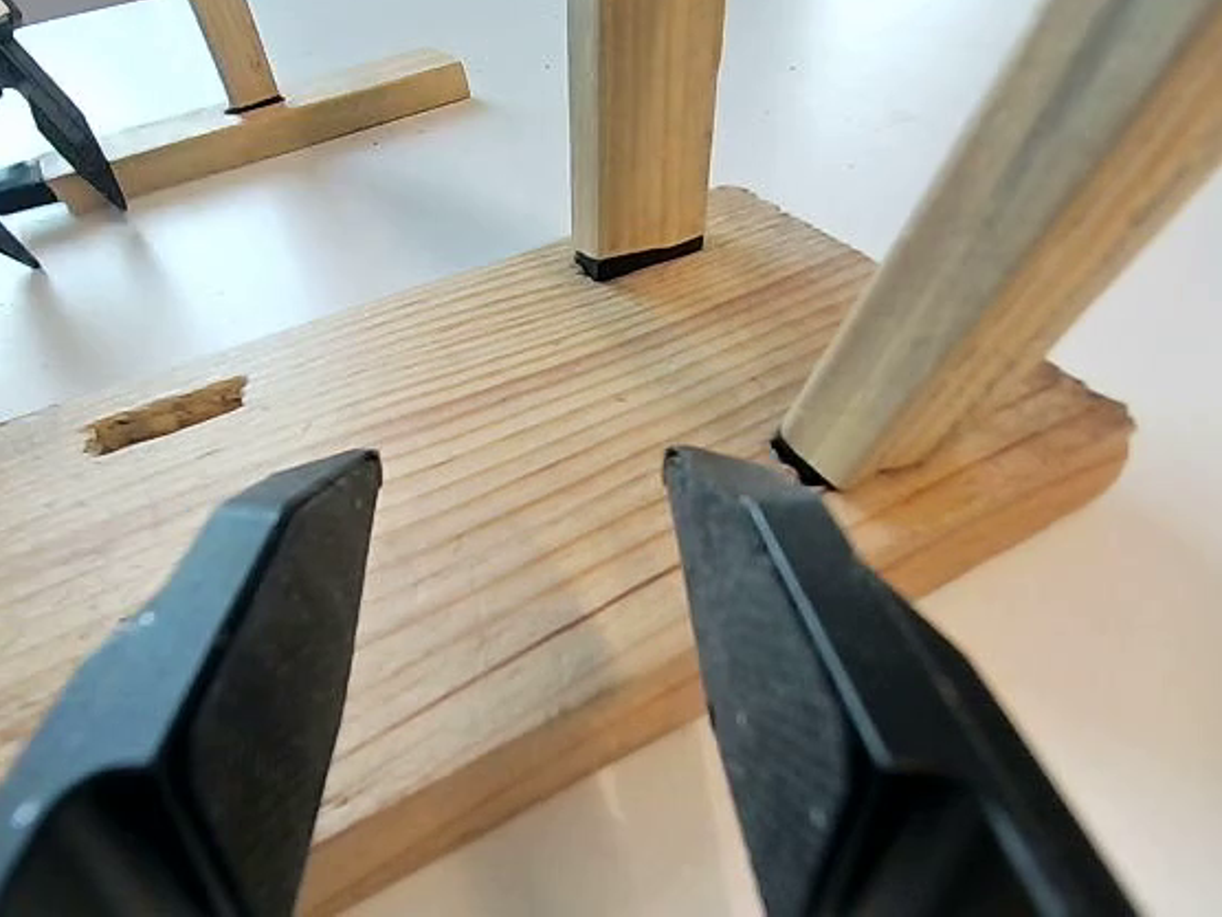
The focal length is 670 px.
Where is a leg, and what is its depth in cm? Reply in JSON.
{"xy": [1132, 86], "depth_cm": 6.9}
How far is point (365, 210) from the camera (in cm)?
28.9
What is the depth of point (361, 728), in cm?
10.3
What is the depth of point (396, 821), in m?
0.099
